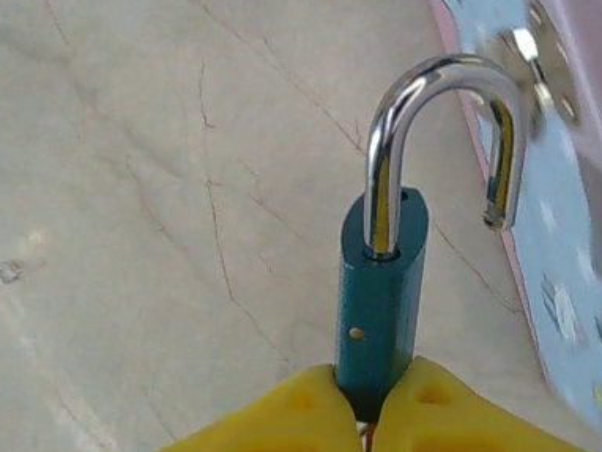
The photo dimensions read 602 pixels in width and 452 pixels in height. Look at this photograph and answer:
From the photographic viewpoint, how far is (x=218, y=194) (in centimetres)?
16.2

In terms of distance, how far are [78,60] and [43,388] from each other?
84 mm

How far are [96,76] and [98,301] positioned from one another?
5.8 centimetres

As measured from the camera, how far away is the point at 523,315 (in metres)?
0.163

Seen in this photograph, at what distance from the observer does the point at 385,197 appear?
75mm

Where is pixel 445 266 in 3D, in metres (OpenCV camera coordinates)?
(0.038, 0.011, 0.163)

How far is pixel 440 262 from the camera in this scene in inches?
6.40

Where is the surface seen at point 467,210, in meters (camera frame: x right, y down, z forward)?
(0.044, -0.004, 0.162)

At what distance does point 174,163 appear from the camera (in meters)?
0.162

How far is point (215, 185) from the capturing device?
0.162 meters

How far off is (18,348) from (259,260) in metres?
0.064

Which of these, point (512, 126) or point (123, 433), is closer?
point (512, 126)

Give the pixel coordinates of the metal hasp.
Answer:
(536,68)

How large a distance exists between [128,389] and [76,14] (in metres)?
0.097

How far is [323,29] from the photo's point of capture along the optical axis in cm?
16.0

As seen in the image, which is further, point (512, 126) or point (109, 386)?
point (109, 386)

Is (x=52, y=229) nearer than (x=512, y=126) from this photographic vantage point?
No

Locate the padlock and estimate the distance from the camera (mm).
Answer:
(380, 296), 80 mm

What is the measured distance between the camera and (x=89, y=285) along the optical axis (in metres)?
0.164
